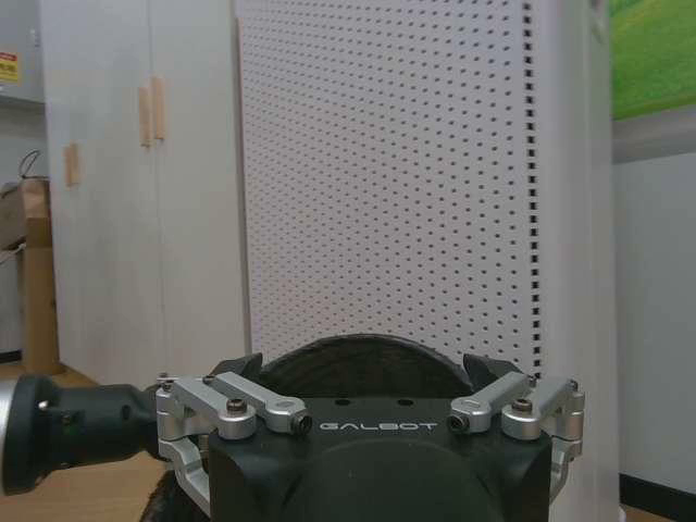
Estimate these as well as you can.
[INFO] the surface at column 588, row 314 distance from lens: 52.2 centimetres.
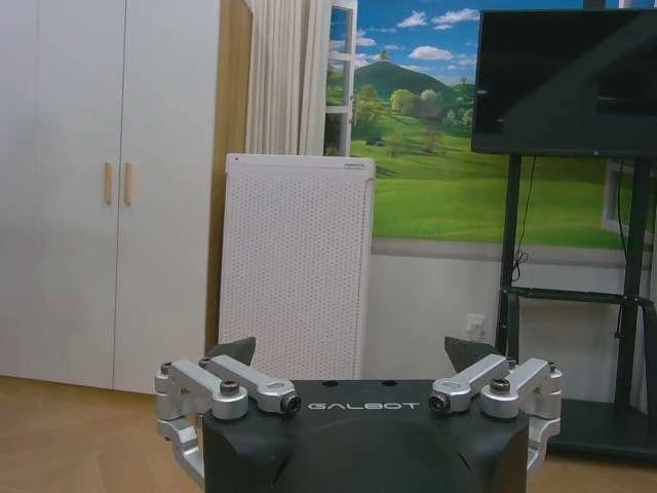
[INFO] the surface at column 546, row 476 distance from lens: 134.9 centimetres.
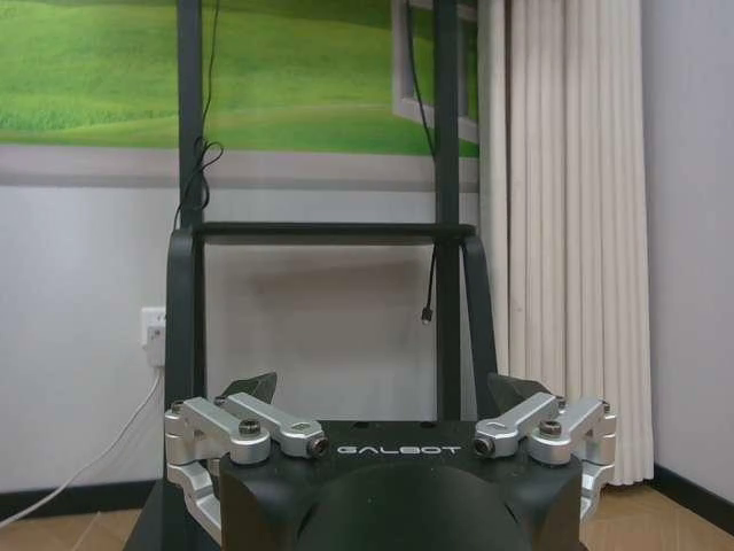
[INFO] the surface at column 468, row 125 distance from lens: 106.5 centimetres.
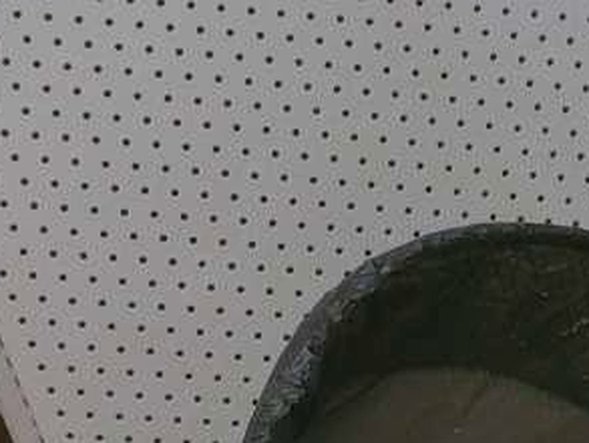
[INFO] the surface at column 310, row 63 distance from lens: 51.3 centimetres.
